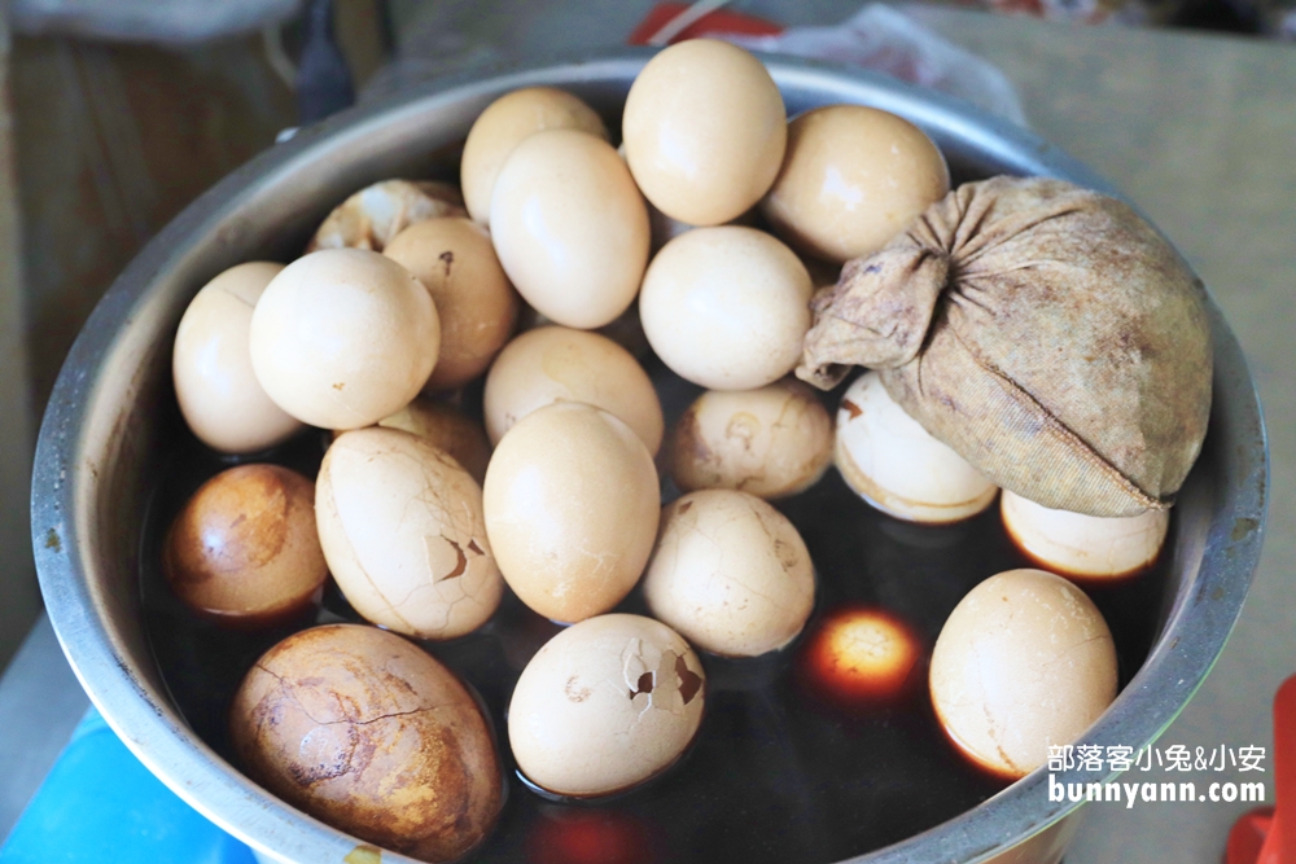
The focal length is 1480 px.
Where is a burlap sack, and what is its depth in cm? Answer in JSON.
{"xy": [1034, 341], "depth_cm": 37.1}
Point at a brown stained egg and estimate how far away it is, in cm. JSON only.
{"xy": [570, 511], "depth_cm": 37.2}
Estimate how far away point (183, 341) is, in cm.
42.1
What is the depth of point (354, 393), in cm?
39.3
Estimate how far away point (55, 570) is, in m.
0.353
